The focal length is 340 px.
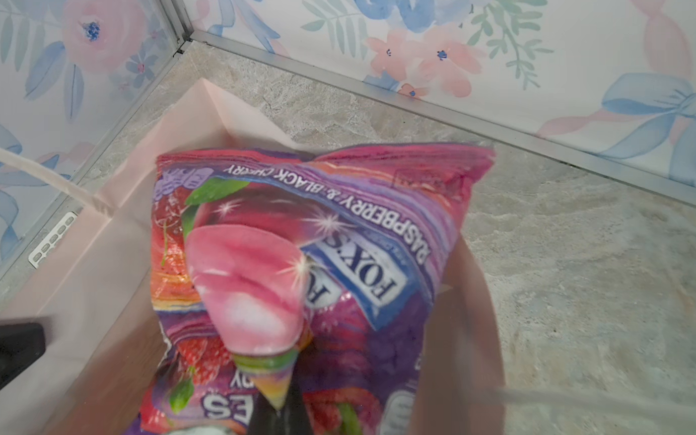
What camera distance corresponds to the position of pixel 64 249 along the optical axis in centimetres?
12.6

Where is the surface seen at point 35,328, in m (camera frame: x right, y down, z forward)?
(-0.129, 0.044, 0.119)

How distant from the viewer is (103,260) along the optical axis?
5.43 inches

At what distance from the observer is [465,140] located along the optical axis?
467 mm

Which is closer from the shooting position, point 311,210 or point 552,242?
point 311,210

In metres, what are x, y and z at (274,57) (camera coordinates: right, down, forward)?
(-0.125, -0.248, 0.542)

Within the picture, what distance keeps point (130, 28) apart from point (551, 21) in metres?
0.575

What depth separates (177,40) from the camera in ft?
1.874

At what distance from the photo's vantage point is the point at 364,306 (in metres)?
0.088

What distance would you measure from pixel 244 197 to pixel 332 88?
0.436 metres

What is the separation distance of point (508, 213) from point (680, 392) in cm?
19.2

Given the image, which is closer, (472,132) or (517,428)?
(517,428)

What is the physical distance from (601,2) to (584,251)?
0.737 feet

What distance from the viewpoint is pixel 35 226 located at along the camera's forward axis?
442mm

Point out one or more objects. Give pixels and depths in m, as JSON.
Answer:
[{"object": "pink-purple packet", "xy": [315, 274], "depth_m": 0.086}]

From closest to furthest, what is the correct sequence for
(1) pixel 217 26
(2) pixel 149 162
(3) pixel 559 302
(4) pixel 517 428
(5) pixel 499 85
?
(2) pixel 149 162 → (4) pixel 517 428 → (3) pixel 559 302 → (5) pixel 499 85 → (1) pixel 217 26

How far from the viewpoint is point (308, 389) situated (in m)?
0.087

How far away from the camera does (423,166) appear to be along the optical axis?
0.106m
